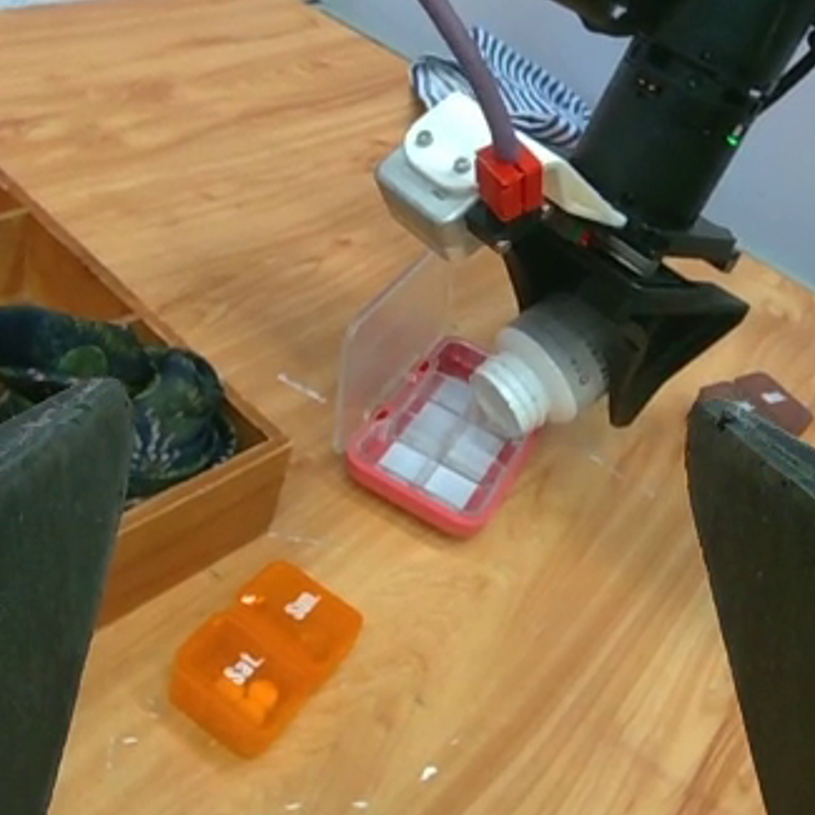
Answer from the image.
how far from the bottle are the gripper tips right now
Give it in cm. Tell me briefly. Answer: 27.3 centimetres in a straight line.
